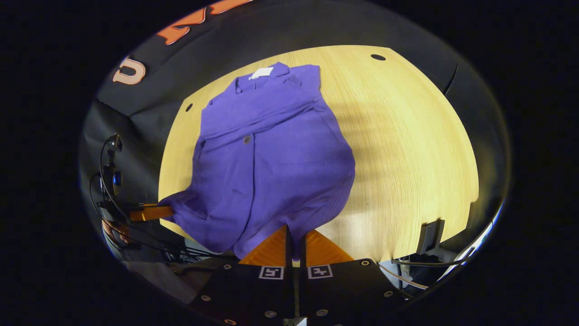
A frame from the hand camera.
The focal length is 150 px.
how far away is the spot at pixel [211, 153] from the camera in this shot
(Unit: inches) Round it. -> 14 inches.
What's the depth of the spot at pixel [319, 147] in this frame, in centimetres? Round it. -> 26 centimetres.
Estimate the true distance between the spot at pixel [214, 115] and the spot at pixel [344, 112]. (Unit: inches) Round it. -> 15 inches.
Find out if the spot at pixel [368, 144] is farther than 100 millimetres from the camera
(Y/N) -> Y.
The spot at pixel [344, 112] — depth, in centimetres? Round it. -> 27 centimetres.
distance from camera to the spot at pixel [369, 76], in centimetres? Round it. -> 29 centimetres.
